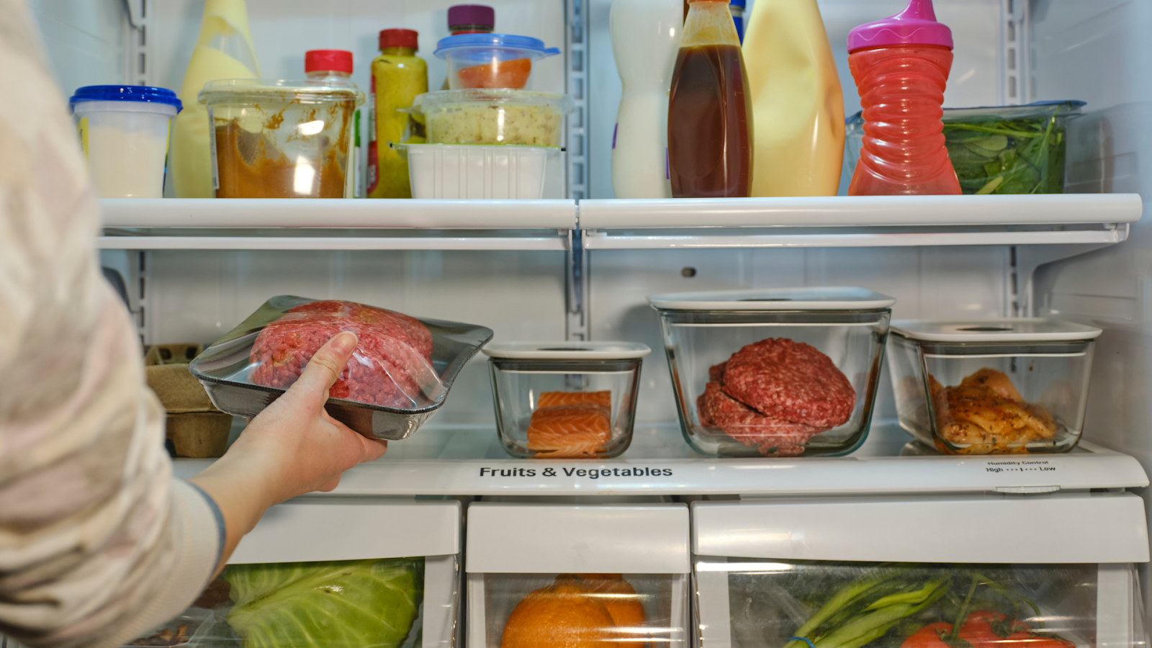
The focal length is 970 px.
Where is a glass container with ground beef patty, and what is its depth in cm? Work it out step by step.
Pixel: (775, 368)
Edges: (669, 368), (879, 366)
Size in the image = √((879 − 669)² + (368 − 366)²) = 210 px
Real size ≈ 15.8 cm
Depth = focal length × real size / size in the image = 970 × 15.8 / 210 = 73.0 cm
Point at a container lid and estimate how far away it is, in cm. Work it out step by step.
Pixel: (775, 299)
Edges: (649, 301), (893, 299)
Size in the image = √((893 − 649)² + (301 − 299)²) = 244 px
Real size ≈ 18.8 cm
Depth = focal length × real size / size in the image = 970 × 18.8 / 244 = 74.7 cm
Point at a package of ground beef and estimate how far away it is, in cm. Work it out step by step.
Pixel: (369, 379)
Edges: (194, 360), (464, 364)
Size in the image = √((464 − 194)² + (364 − 360)²) = 270 px
Real size ≈ 17.7 cm
Depth = focal length × real size / size in the image = 970 × 17.7 / 270 = 63.6 cm
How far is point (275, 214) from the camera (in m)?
0.676
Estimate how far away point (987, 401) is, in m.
0.737
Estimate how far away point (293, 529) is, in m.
0.692
